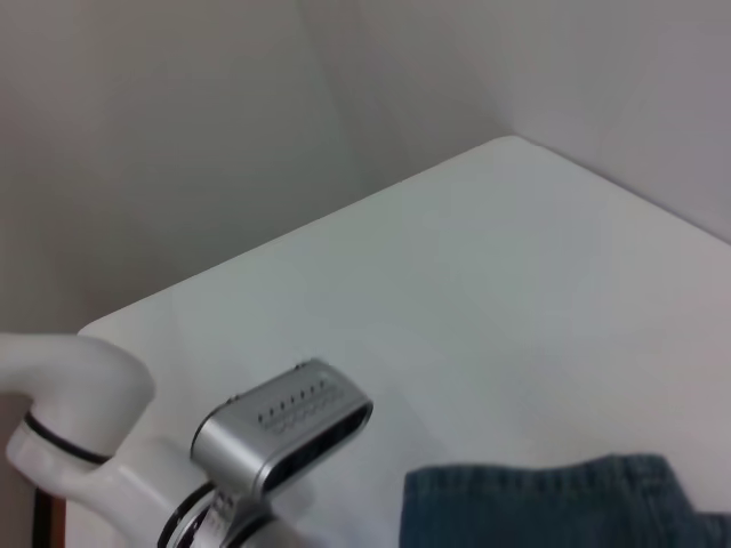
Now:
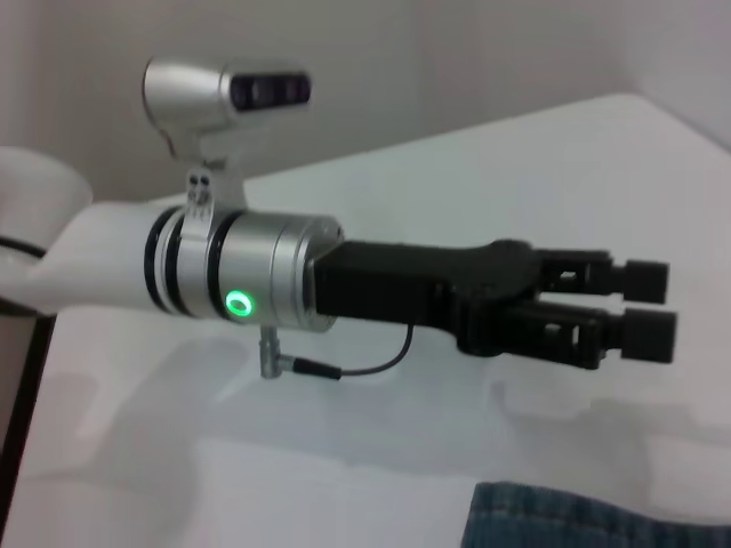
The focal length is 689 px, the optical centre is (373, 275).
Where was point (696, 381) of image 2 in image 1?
[582, 353]
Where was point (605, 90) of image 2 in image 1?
[495, 132]
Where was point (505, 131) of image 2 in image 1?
[418, 182]
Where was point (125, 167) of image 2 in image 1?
[103, 274]
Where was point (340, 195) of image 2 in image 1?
[292, 262]
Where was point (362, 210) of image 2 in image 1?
[311, 271]
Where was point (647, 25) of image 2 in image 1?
[510, 77]
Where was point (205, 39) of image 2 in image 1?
[154, 150]
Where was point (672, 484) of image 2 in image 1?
[571, 433]
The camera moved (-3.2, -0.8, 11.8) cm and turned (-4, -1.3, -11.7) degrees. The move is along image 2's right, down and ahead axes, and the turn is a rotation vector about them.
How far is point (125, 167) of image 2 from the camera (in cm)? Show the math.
In image 1: (103, 274)
Lens distortion: small
Corrected for the turn = (103, 274) rotated by (4, 1.3, 11.7) degrees = (130, 173)
Disparity in y = 173 - 167 = 6 px, too small to triangulate
Depth by eye ~ 105.4 cm
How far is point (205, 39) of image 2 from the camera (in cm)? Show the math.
In image 1: (154, 150)
Lens distortion: small
Corrected for the turn = (154, 150) rotated by (4, 1.3, 11.7) degrees = (202, 60)
Disparity in y = 60 - 39 = 21 px
Pixels from centre = 60 - 275 = -215 px
Depth = (focal length * move down - pixels from centre * move ahead) / disparity = (689 * (-0.8) - (-215) * 11.8) / 21 = (-551.2 - (-2537)) / 21 = 1985.8 / 21 = 94.6 cm
